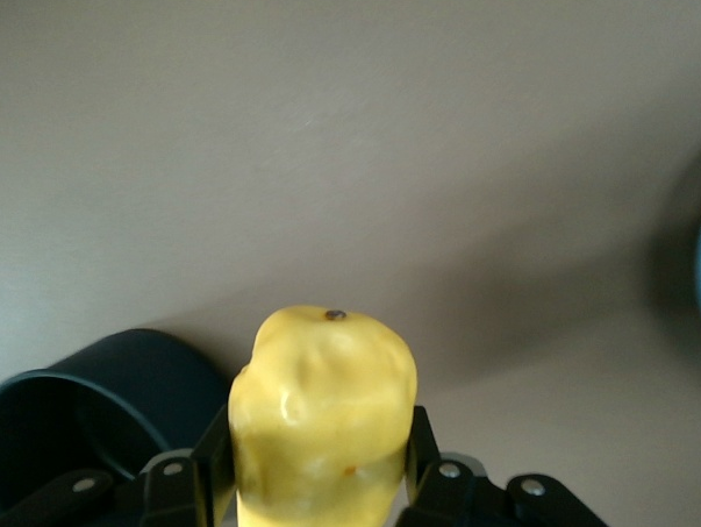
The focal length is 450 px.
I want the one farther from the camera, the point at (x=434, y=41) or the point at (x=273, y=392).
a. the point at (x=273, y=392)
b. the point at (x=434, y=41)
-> b
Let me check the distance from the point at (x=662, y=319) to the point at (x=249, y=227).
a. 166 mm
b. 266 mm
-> b
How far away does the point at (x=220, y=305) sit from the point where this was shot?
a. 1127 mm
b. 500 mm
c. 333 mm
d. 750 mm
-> c
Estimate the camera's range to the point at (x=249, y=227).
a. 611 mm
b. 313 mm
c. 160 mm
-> b
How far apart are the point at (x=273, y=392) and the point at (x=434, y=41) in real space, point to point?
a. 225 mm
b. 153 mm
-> a
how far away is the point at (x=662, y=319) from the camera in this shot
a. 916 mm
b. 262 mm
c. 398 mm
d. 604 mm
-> b
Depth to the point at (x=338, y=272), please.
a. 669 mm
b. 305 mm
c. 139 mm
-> b
